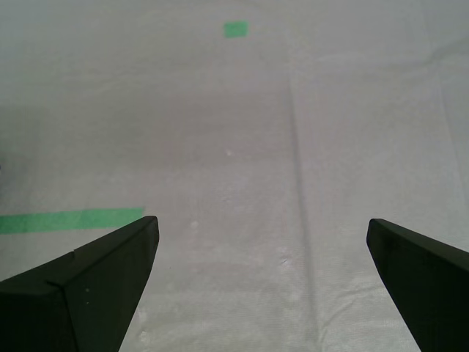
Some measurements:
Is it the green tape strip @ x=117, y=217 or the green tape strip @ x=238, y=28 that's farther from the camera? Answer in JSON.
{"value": "green tape strip @ x=238, y=28"}
